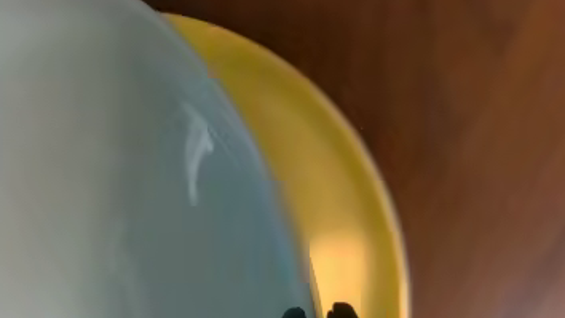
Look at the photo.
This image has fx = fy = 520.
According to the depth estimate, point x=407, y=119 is 18 centimetres from the camera.
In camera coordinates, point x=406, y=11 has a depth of 18 centimetres.
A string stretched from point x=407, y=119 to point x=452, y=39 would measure 3 centimetres.
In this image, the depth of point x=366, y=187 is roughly 18 centimetres.
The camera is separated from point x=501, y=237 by 17 centimetres.
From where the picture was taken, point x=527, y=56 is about 17 centimetres away.
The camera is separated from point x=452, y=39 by 18 centimetres.
